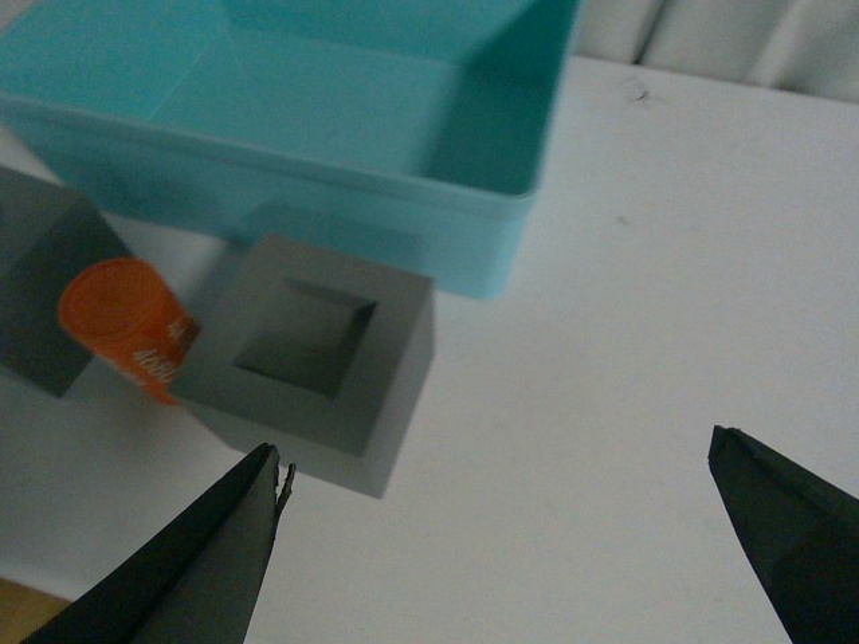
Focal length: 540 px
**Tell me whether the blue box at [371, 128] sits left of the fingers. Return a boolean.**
true

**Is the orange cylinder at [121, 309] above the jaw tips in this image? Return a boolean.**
true

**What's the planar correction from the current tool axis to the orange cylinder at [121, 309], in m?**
left 0.148 metres, down 0.043 metres

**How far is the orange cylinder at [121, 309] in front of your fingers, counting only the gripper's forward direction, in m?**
0.136 metres

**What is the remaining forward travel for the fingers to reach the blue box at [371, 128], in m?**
0.359 metres

